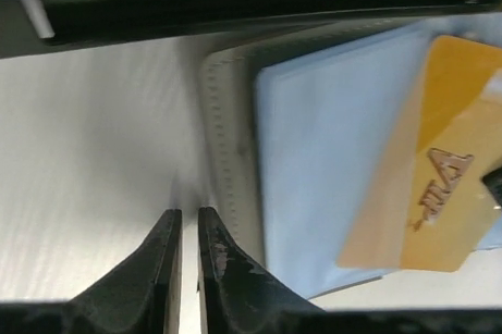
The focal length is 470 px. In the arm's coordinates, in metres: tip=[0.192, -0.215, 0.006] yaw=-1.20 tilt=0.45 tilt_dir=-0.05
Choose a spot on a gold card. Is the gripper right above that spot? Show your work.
Gold card: pixel (500, 106)
Where the gripper would land: (188, 217)
Error right in the image ≈ 0.096 m
Error up in the image ≈ 0.034 m
Image right, in the arm's axes = (cos(yaw), sin(yaw)) = (cos(-1.20), sin(-1.20)) = (0.362, -0.932)
Image up, in the arm's axes = (-sin(yaw), cos(yaw)) = (0.932, 0.362)
Move = error right × image right + error up × image up = 0.096 × (0.362, -0.932) + 0.034 × (0.932, 0.362) = (0.066, -0.077) m
New position = tip + move = (0.192, -0.215) + (0.066, -0.077) = (0.258, -0.292) m
Distance to move = √(0.066² + (-0.077)²) = 0.101 m
Lined up (within 0.02 m)? 0.101 ≥ 0.02, so no
